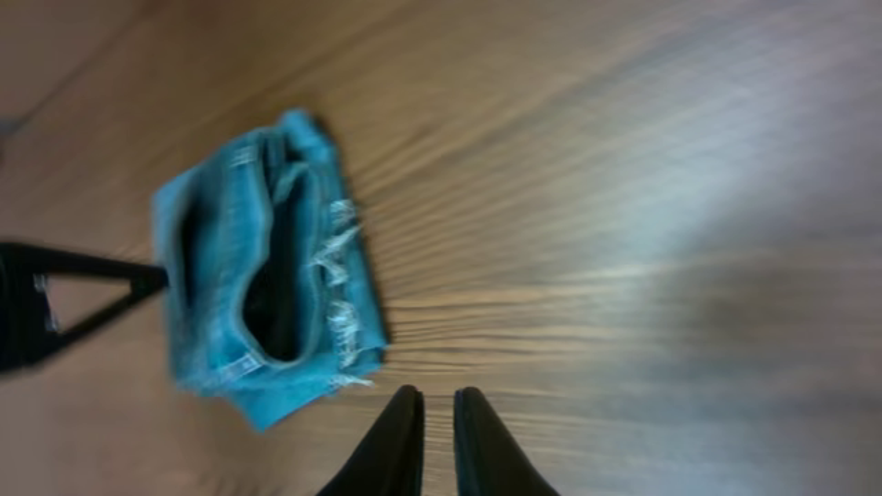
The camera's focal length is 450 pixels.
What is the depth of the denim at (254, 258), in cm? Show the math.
Real span: about 23.6 cm
Edges: (226, 145), (293, 411)
Span in pixels = sqrt((293 - 226)^2 + (411 - 145)^2) = 274 px
Depth = focal length * real span / span in pixels = 450 * 23.6 / 274 = 38.8 cm
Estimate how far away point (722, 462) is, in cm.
23.5
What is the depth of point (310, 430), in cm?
40.4
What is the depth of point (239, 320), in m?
0.323
